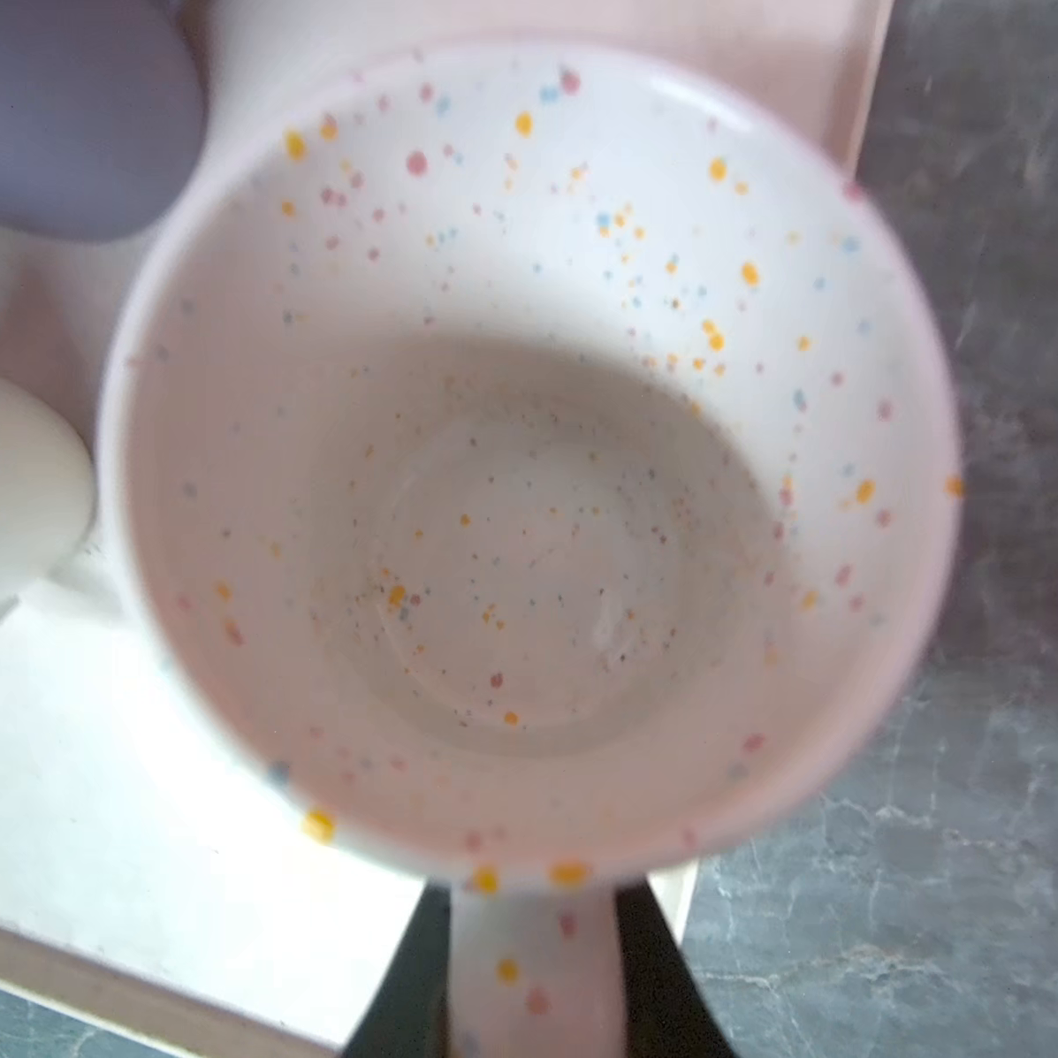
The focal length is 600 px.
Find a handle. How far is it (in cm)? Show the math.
Pixel: (533, 949)
Endpoints: (448, 974), (622, 972)
Span in pixels = sqrt((622 - 448)**2 + (974 - 972)**2) = 174 px
Actual span ~ 1.9 cm
Distance from the camera = focal length * actual span / span in pixels = 600 * 1.9 / 174 = 6.6 cm
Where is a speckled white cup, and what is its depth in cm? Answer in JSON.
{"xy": [528, 242], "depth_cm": 9.0}
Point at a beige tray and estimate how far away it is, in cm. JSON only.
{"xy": [73, 853], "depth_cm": 20.0}
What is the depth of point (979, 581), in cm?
16.6
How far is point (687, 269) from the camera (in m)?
0.084
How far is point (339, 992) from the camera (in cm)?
18.9
